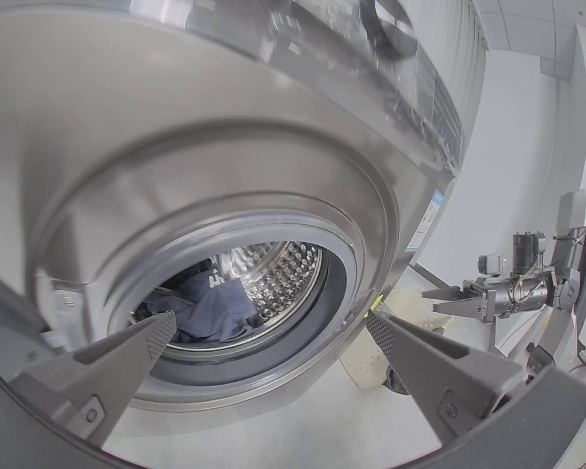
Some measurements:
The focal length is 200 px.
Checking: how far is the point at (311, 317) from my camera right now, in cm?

It's 35.8 centimeters away.

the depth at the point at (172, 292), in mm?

About 425 millimeters.

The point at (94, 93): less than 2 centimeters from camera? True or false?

False.

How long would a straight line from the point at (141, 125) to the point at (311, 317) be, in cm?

About 36.5 centimeters, straight-line.

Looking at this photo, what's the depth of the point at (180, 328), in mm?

I'd say 351 millimeters.

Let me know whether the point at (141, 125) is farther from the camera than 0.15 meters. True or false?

False.

